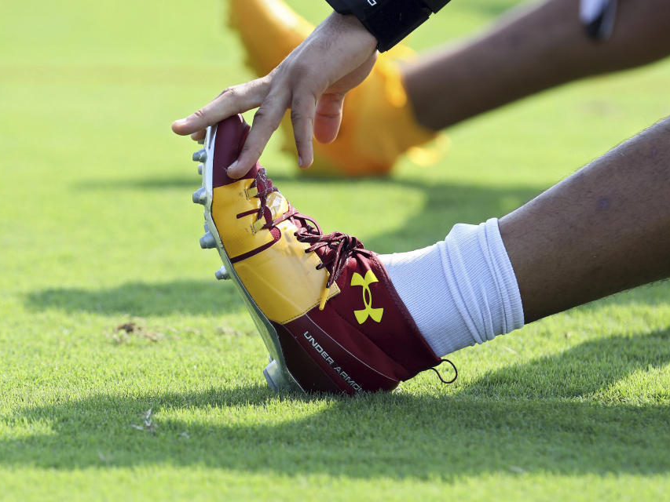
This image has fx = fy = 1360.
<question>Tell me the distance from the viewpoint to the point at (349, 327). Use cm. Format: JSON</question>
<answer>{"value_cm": 130}</answer>
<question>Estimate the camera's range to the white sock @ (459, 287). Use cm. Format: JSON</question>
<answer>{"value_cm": 128}</answer>
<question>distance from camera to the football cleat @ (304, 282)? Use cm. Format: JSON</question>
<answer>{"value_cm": 130}</answer>
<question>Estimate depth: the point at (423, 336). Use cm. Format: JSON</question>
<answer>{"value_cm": 129}</answer>
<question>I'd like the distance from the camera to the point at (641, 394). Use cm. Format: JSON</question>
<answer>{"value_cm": 130}</answer>
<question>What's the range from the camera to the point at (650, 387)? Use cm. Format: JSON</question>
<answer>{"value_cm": 132}</answer>
